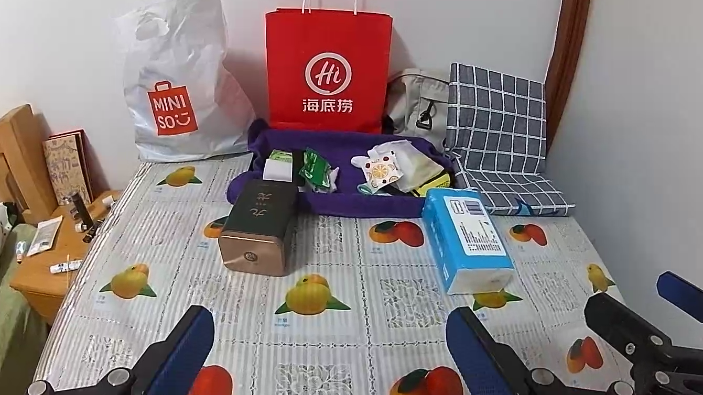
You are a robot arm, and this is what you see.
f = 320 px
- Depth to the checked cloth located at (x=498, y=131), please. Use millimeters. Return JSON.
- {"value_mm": 579}
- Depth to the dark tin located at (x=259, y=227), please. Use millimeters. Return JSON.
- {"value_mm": 382}
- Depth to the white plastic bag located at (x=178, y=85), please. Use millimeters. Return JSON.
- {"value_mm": 457}
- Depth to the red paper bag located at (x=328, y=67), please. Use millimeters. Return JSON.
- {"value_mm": 547}
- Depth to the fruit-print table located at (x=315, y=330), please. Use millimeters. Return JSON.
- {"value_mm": 352}
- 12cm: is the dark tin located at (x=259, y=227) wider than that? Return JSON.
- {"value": false}
